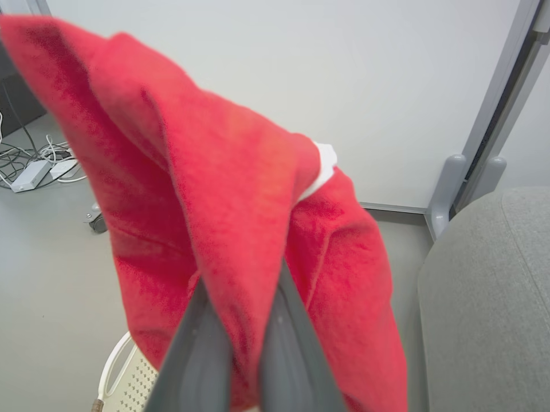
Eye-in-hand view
The distance from the camera to the spot at pixel column 484, row 106 comes out to 580 millimeters.
Seen from the camera, the spot at pixel column 290, row 91 lies at a depth of 632 millimeters.
By my estimate, the spot at pixel column 25, row 375 is 513 millimeters from the camera.
